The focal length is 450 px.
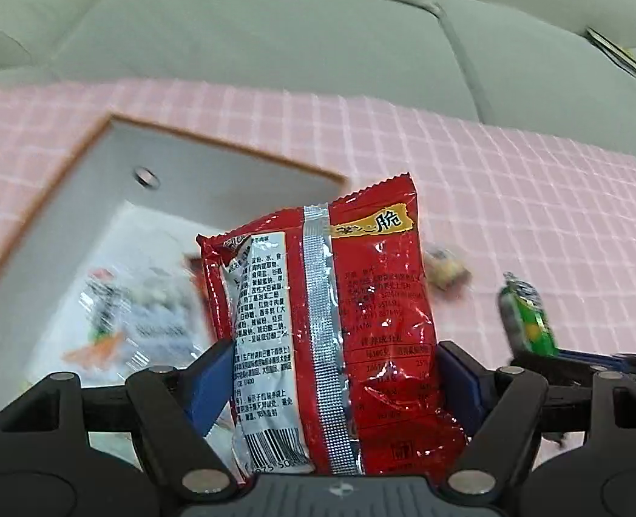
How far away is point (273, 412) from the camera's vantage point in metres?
0.128

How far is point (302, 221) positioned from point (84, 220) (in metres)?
0.279

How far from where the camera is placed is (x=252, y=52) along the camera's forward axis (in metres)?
0.615

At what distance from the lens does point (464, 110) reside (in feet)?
2.175

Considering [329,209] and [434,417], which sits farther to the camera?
[329,209]

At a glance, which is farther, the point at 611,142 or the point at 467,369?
the point at 611,142

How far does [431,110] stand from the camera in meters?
0.636

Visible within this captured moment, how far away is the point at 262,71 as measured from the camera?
0.596 metres

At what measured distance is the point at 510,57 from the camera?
0.792 metres

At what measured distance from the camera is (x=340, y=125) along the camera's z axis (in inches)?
21.58

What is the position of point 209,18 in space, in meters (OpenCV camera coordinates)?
(-0.181, -0.389, 0.651)

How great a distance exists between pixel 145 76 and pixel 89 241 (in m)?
0.302

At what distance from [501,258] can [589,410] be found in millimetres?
421

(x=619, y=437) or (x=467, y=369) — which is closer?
(x=619, y=437)

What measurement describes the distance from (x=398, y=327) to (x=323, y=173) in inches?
8.66

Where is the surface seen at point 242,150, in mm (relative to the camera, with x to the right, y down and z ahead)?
(-58, -83, 337)

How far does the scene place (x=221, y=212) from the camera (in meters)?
0.400

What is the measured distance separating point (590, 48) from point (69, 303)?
4.245 feet

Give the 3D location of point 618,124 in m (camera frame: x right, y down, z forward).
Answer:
(0.618, -0.273, 0.757)

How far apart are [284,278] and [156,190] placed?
295 millimetres

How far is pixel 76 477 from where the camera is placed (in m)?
0.056

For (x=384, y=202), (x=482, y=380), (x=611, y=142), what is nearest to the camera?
(x=482, y=380)

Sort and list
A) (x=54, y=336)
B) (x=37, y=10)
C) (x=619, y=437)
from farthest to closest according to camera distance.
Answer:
(x=37, y=10)
(x=54, y=336)
(x=619, y=437)
